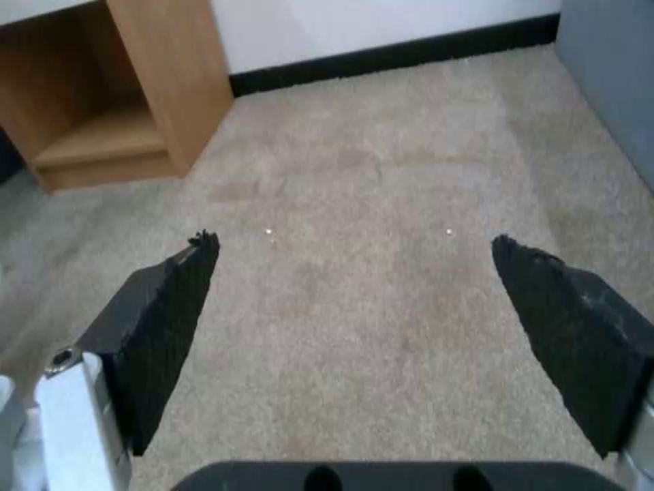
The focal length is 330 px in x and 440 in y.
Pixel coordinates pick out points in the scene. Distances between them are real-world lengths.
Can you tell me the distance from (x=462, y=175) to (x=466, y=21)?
40.8 cm

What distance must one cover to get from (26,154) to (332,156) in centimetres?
72.9

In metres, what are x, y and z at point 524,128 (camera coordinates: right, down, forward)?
(0.357, -0.160, 0.600)

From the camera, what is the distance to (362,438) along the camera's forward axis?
1.093ft

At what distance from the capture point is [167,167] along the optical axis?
745 millimetres

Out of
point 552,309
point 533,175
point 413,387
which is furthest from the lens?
point 533,175

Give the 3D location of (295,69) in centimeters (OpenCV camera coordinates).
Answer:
(-8.9, -36.2, 91.1)

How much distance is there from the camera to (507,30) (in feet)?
2.586

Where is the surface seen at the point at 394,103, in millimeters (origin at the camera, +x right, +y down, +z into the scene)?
(151, -242, 755)

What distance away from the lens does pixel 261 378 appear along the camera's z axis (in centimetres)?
39.7

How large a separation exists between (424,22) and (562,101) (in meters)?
0.341

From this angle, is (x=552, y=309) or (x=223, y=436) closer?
(x=552, y=309)

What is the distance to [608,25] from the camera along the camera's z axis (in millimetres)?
535

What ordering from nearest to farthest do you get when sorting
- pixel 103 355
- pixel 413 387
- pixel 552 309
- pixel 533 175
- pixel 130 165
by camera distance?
pixel 103 355
pixel 552 309
pixel 413 387
pixel 533 175
pixel 130 165

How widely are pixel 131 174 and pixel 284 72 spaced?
43.7cm

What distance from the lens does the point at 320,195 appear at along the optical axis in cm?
59.9

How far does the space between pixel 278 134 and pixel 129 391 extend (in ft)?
2.445

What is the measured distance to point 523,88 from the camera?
2.255 ft

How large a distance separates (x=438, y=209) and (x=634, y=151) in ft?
0.931

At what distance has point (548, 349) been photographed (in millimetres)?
95

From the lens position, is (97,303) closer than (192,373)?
No

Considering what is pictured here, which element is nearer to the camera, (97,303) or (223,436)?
(223,436)

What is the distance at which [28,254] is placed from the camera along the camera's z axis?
67.0 cm
